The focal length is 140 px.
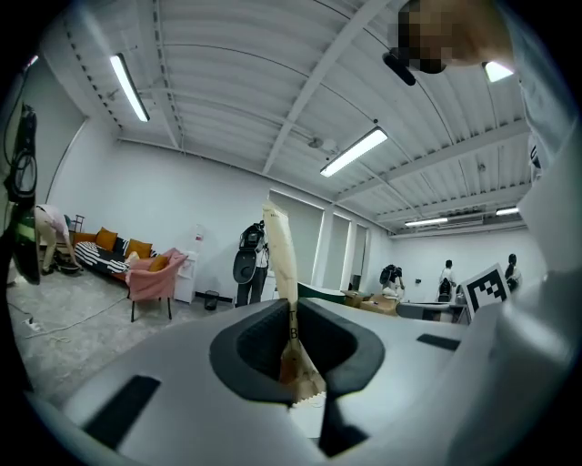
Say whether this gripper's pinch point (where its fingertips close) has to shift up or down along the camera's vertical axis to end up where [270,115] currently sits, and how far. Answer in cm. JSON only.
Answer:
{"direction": "up", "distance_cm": 154.1}

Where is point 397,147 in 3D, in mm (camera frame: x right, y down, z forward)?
(1547, -1237, 1513)

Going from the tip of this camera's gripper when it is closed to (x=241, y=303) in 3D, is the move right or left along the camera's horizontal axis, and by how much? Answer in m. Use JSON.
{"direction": "left", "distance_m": 0.720}

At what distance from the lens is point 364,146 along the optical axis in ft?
4.56

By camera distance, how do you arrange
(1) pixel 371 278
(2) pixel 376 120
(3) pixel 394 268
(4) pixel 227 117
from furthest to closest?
(1) pixel 371 278 > (3) pixel 394 268 > (4) pixel 227 117 > (2) pixel 376 120

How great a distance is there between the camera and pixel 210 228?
2411 mm

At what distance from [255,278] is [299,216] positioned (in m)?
1.97

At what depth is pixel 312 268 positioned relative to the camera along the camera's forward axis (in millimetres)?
3388

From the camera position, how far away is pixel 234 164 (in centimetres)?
251.7

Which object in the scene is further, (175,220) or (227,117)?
(175,220)

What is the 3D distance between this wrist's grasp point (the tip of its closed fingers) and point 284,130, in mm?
2058

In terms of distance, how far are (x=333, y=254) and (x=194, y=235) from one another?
10.746 ft

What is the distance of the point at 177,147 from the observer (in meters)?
2.02

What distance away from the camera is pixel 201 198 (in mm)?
2381

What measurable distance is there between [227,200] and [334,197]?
2541 millimetres

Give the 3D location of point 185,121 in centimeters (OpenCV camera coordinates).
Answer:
(-183.9, -192.5, 161.5)

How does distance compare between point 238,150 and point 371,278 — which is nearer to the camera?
point 238,150

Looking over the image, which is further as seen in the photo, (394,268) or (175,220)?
(394,268)

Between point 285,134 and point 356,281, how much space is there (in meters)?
4.39

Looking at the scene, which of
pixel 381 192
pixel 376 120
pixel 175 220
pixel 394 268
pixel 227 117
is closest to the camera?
pixel 376 120

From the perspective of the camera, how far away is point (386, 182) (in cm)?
210.8

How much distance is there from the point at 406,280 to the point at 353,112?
505.4cm

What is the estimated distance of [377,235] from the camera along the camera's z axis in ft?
14.35

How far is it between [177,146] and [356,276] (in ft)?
18.92

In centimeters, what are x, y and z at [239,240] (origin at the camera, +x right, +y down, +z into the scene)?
(-102.9, 16.0, 262.0)

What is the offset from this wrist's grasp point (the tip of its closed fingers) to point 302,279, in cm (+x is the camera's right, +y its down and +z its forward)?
(25.6, 110.0, 313.3)

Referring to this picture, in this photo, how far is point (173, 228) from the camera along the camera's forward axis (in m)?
2.11
